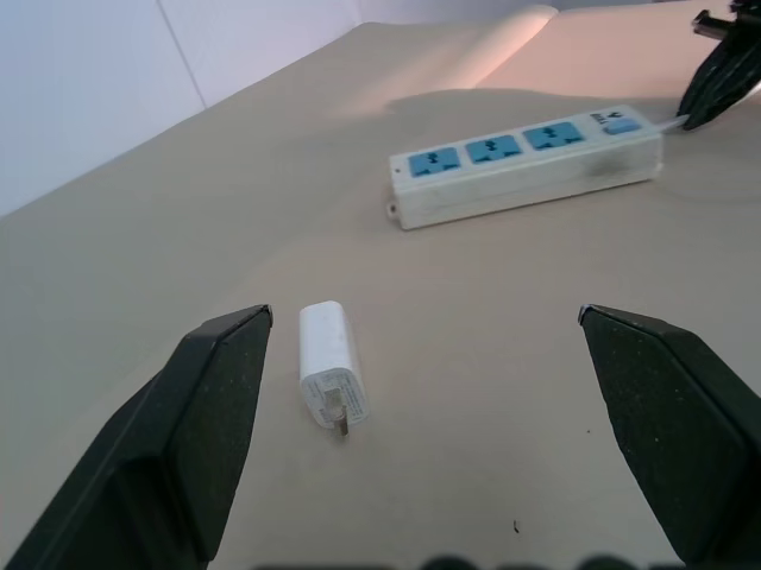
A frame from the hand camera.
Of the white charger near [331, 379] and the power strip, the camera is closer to the white charger.
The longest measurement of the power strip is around 17.7 centimeters.
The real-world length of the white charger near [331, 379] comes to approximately 6.5 centimeters.
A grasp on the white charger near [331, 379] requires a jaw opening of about 2.7 centimeters.
